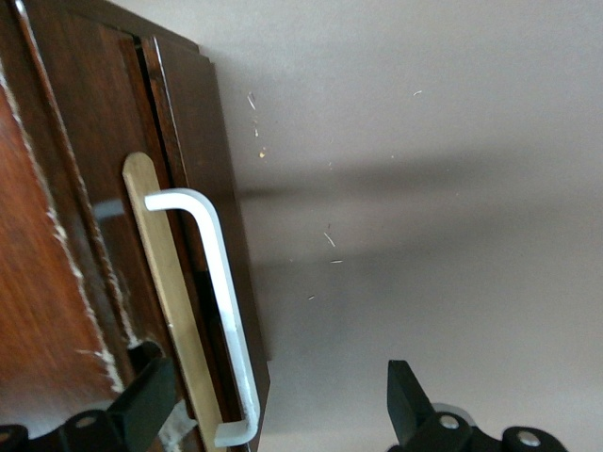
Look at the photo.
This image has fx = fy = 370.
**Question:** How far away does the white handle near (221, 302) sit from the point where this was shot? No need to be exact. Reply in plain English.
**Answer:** I'd say 0.19 m.

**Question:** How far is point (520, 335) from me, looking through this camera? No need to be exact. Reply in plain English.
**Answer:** It's about 0.38 m away.

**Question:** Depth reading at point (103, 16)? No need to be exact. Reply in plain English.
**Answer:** Its depth is about 0.16 m.

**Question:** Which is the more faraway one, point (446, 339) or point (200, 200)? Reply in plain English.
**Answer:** It would be point (446, 339).

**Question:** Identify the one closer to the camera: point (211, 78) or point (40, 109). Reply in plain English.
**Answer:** Point (40, 109) is closer.

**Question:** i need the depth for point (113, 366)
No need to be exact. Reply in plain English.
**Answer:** 0.15 m from the camera.

